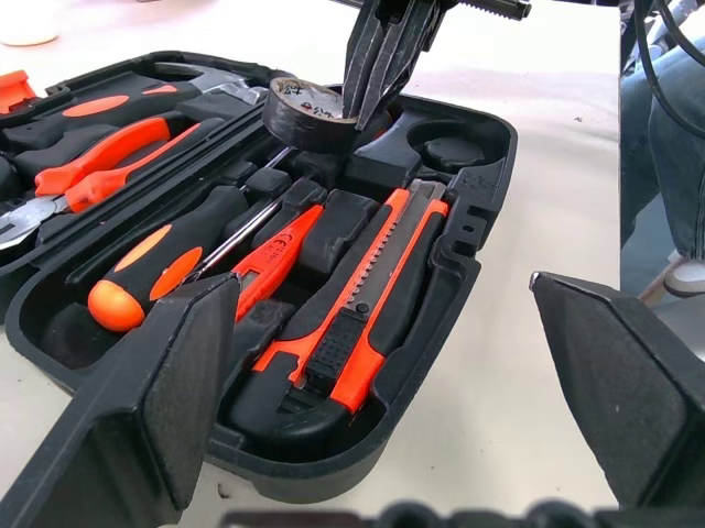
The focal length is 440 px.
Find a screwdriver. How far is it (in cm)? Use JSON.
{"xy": [165, 257], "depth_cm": 17.4}
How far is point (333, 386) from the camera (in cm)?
13.6
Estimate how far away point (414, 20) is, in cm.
19.8
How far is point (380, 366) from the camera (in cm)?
14.2
